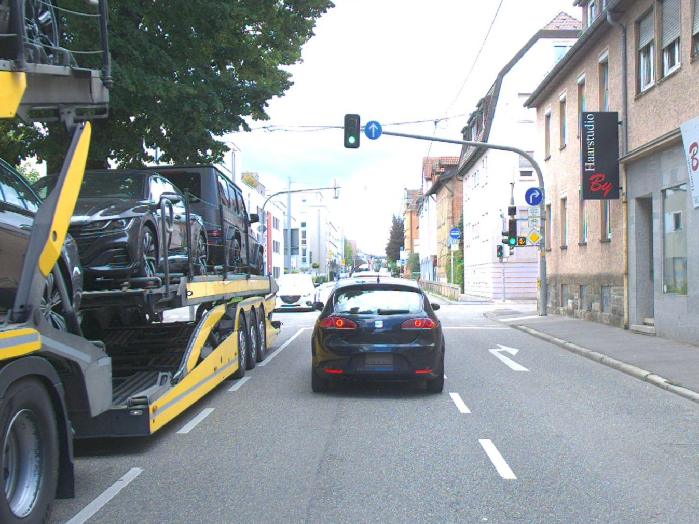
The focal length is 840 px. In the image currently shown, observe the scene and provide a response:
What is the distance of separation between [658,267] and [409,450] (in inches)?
463

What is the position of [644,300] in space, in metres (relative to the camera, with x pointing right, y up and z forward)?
(6.74, -0.84, 18.73)

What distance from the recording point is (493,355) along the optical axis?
15.7m

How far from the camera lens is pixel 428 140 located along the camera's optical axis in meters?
27.3

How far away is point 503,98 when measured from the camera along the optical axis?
4247cm

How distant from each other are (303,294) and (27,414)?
92.5 ft

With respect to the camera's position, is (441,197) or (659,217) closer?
(659,217)

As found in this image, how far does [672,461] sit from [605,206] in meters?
15.7

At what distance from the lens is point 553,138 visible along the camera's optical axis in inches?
1089

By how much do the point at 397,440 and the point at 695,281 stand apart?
32.5 feet

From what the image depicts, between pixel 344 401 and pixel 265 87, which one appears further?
pixel 265 87

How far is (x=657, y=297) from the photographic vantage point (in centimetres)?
1743

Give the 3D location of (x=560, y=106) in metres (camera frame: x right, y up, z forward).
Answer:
(6.81, 4.78, 26.63)

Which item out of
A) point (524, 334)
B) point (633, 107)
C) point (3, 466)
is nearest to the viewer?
point (3, 466)

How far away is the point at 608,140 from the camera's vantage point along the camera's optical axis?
777 inches

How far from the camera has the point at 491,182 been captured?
141ft

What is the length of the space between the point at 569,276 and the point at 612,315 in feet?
14.8

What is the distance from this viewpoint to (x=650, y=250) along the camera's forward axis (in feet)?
63.1

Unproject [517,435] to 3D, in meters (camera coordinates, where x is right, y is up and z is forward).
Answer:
(1.61, -1.59, 7.96)

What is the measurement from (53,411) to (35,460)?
57 centimetres

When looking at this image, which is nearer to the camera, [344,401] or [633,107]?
[344,401]

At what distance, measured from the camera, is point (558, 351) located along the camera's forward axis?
54.7 ft

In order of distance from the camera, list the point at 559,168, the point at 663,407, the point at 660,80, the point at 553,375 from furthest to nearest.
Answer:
the point at 559,168, the point at 660,80, the point at 553,375, the point at 663,407
